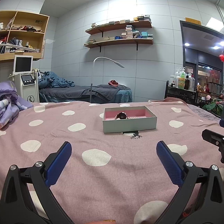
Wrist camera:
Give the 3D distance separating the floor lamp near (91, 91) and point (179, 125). 85.6 centimetres
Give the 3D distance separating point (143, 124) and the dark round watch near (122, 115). 12.2 centimetres
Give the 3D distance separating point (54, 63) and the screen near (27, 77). 158.6 centimetres
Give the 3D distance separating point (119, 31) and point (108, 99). 133.7 centimetres
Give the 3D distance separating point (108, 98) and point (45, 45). 266.1 centimetres
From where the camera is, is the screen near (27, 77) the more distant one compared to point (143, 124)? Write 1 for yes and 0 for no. 1
